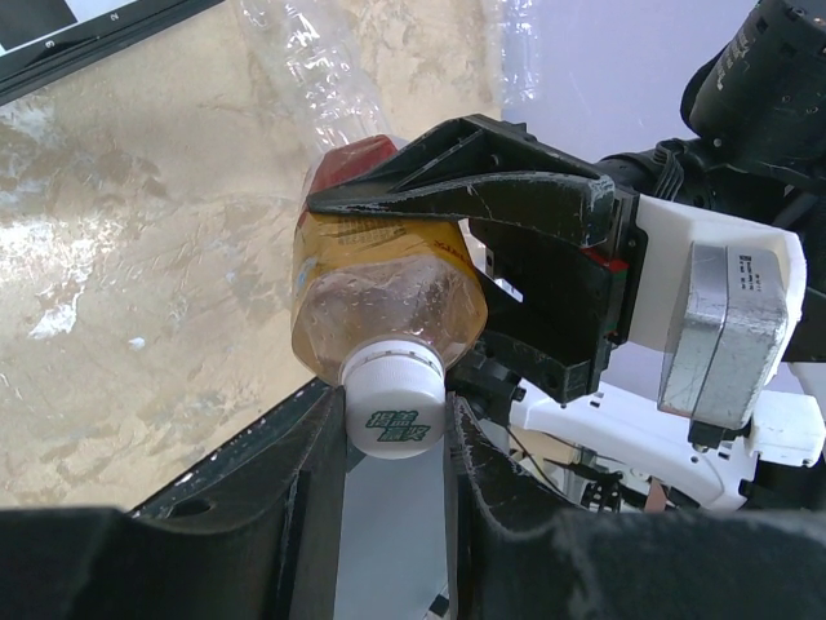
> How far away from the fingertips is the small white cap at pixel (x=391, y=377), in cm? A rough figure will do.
2 cm in a straight line.
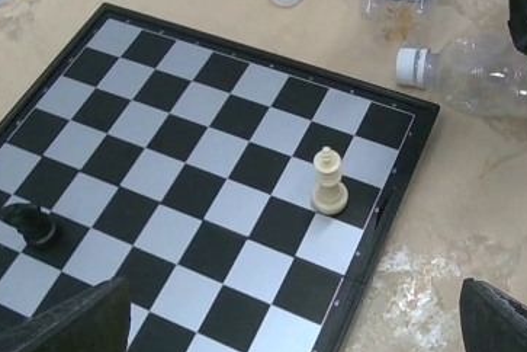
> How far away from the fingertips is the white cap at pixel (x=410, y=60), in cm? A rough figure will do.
34 cm in a straight line.
